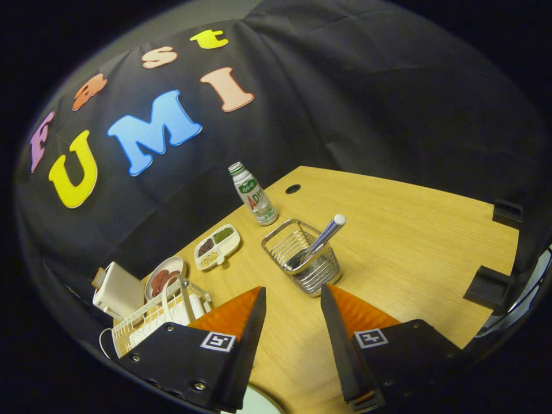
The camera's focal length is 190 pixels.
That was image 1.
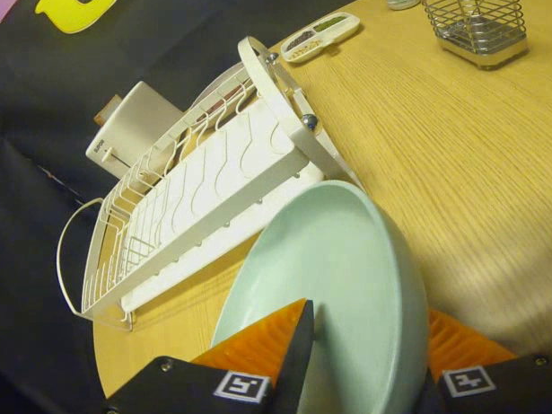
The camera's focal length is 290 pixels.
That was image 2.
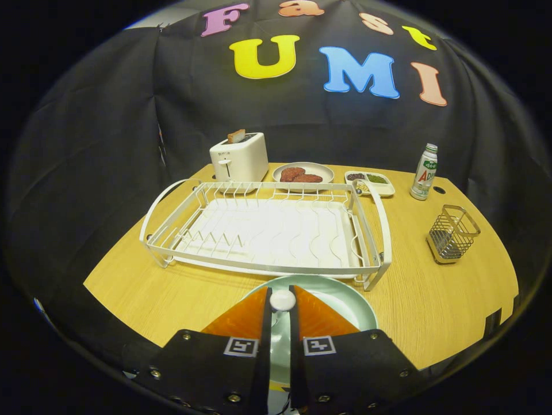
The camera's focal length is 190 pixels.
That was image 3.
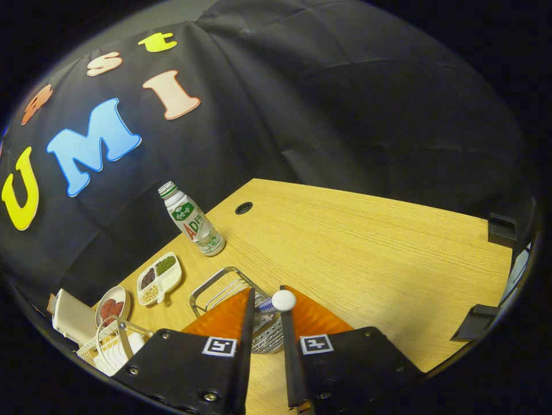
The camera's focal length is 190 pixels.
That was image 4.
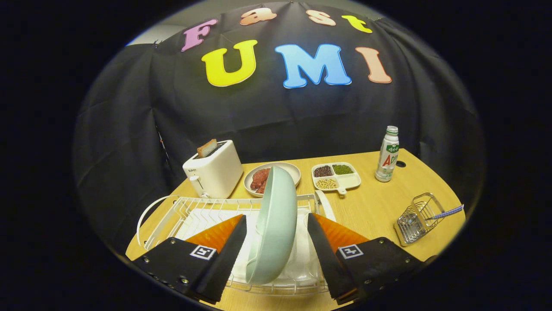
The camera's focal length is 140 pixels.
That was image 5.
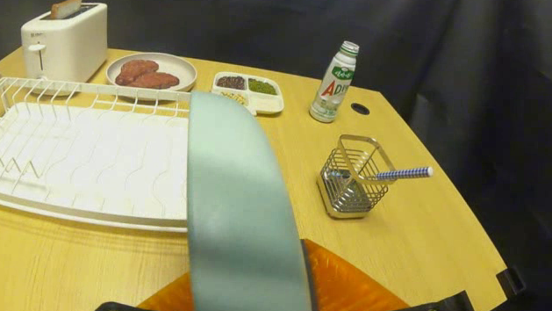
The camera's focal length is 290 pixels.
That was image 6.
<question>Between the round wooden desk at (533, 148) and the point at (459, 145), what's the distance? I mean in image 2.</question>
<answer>About 0.059 metres.</answer>
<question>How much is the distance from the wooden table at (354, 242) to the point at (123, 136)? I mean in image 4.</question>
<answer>About 0.832 metres.</answer>
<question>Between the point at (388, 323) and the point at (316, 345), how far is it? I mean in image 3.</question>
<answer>About 0.226 metres.</answer>
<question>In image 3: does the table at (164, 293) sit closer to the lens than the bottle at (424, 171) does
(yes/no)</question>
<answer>Yes.</answer>
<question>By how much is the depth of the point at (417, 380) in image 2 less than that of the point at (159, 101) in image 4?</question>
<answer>0.482 metres.</answer>
